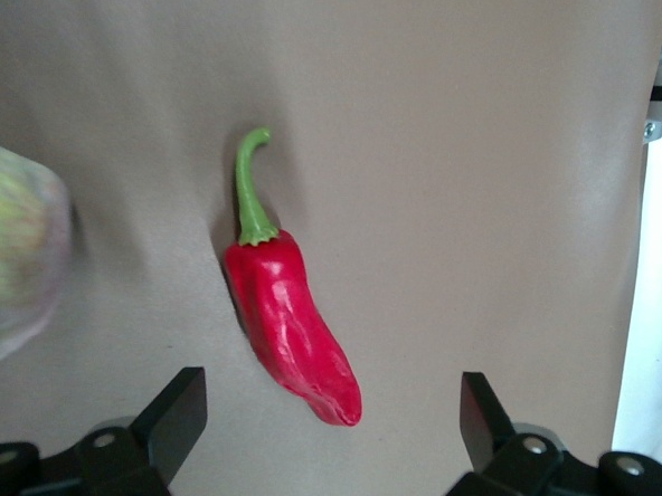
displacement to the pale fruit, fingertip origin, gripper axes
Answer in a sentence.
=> You'd move 0.076 m left, 0.062 m up and 0.050 m back.
